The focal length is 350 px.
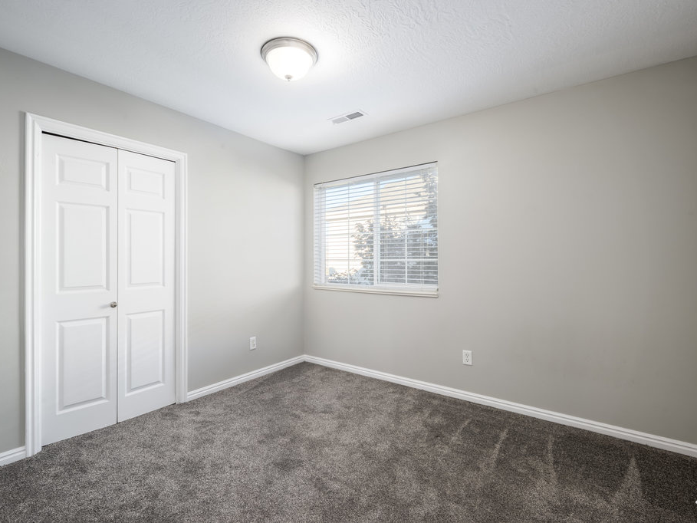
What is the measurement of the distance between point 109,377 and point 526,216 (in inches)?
137

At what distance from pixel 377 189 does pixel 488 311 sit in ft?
5.49

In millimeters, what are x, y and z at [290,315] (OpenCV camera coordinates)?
(-695, 644, 4200)

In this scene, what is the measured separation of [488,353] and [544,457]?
91 cm

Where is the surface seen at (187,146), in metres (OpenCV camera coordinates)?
(-1.44, -1.03, 3.10)

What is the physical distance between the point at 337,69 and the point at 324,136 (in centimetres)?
132

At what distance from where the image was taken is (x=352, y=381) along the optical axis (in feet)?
11.9

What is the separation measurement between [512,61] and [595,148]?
905 mm

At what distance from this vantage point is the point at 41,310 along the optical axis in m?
2.26

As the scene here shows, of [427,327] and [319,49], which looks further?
[427,327]

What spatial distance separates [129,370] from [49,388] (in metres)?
0.52

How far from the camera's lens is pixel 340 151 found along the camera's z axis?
405cm

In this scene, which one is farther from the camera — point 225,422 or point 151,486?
point 225,422

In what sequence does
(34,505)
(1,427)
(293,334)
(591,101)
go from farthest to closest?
(293,334) → (591,101) → (1,427) → (34,505)

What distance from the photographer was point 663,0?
185 centimetres

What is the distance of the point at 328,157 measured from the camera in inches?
164

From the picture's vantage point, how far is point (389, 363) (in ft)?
12.0

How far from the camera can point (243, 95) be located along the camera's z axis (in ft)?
9.04

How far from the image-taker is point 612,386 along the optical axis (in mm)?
2581

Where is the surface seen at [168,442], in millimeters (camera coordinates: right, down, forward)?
(-1249, 1247, 2398)

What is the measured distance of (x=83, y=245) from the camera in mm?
2481

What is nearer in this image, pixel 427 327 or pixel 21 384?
pixel 21 384

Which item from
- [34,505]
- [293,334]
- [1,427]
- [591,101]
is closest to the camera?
[34,505]
